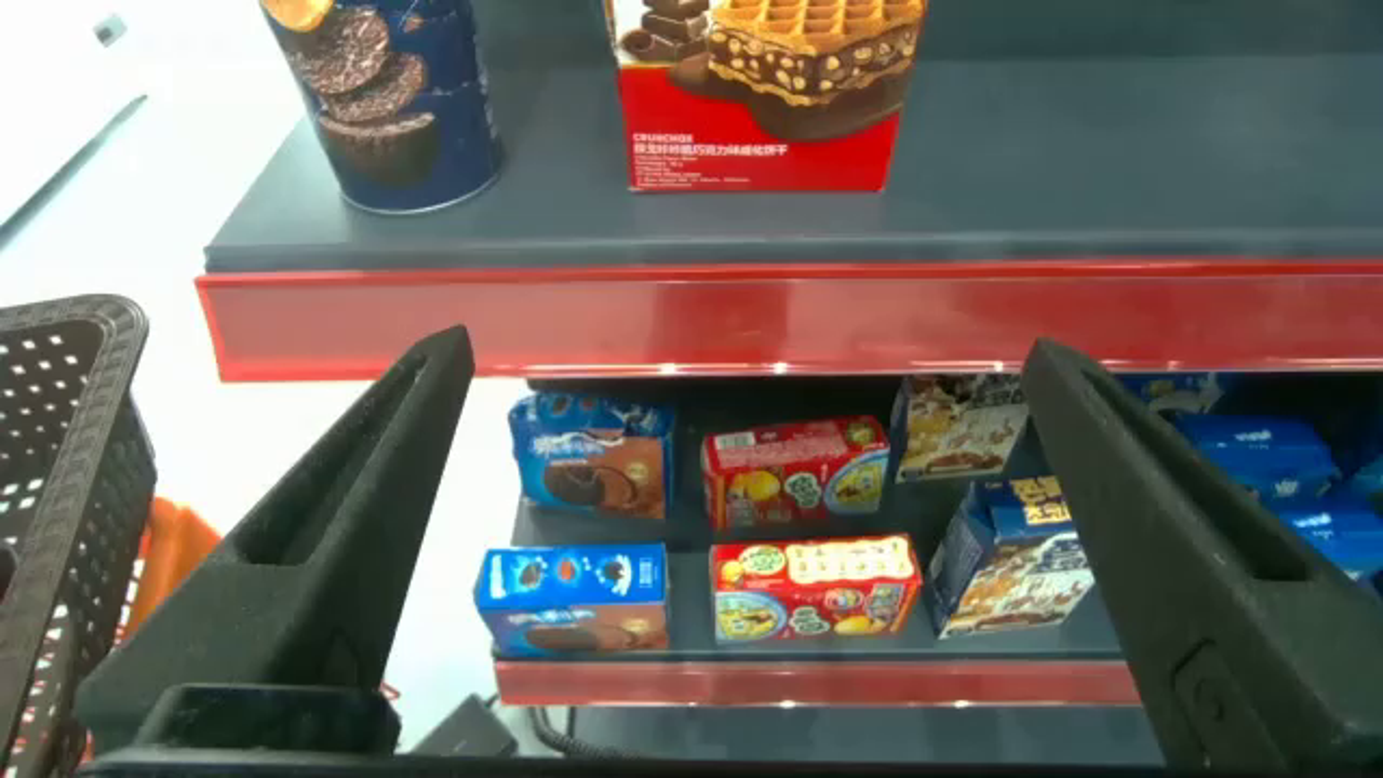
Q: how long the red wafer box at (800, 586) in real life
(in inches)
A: 6.0 in
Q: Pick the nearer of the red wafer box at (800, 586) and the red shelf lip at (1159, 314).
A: the red shelf lip
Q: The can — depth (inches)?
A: 9.0 in
